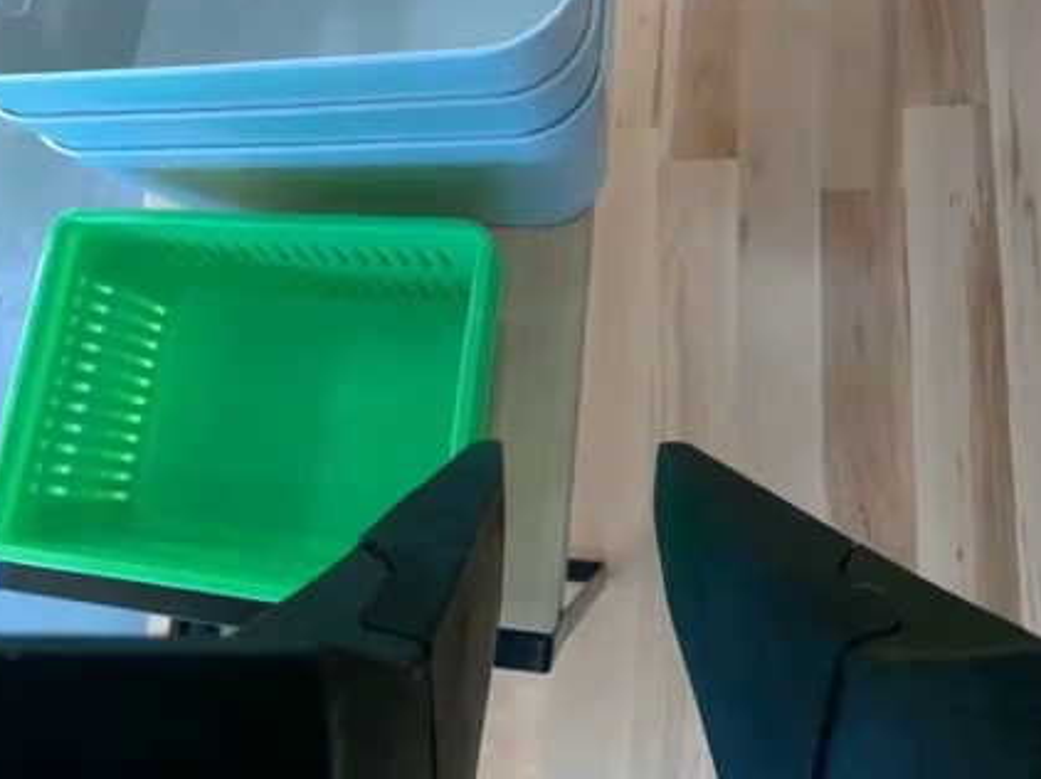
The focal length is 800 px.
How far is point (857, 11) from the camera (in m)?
0.463
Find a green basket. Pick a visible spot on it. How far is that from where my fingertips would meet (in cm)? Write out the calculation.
Where the fingertips would meet: at (595, 482), depth: about 11.0 cm
Green basket: at (260, 385), depth: about 31.0 cm
Forward = object depth - fingertip depth = 31.0 - 11.0 = 20.0 cm
Right of the fingertips: about -11.1 cm
Down from the fingertips: about -0.2 cm
Total distance = sqrt(forward^2 + right^2 + down^2) = sqrt(20.0^2 + (-11.1)^2 + (-0.2)^2) = 22.9 cm
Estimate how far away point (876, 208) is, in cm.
43.2
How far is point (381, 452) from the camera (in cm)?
29.3
